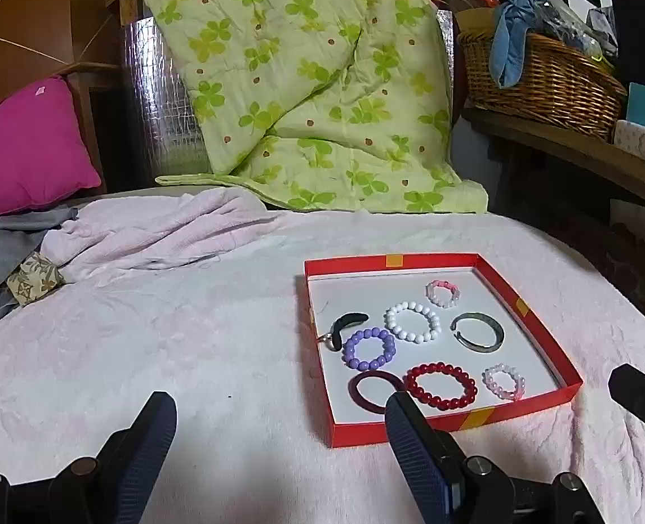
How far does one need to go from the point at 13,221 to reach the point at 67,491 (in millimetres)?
779

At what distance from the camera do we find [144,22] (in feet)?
2.538

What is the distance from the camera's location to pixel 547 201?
98.9 cm

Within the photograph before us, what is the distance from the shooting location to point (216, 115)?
0.869 m

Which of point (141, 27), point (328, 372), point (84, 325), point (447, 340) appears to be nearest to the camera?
point (328, 372)

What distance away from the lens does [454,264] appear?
19.28 inches

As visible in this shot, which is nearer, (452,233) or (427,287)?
(427,287)

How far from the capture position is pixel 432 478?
0.238ft

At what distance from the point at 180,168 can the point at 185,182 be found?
29.0 cm

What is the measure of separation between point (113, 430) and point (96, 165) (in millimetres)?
814

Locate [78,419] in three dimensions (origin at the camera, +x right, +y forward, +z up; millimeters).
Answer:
(-236, 248, -149)

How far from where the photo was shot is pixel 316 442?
0.254 metres

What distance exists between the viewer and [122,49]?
0.806 meters

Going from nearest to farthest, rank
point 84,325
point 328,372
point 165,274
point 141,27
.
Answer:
point 328,372
point 84,325
point 165,274
point 141,27

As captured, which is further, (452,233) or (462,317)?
(452,233)

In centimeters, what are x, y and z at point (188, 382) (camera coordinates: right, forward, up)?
(-13.1, 30.7, -11.8)

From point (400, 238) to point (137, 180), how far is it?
2.826 feet

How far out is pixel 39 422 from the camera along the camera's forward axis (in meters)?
0.235

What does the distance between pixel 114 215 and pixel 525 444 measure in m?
0.741

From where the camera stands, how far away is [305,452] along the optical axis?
0.245 meters

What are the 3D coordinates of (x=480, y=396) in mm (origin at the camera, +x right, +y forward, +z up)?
(154, 285, -121)

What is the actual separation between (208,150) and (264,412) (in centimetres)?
80.0

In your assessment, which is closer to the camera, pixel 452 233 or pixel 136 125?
pixel 452 233
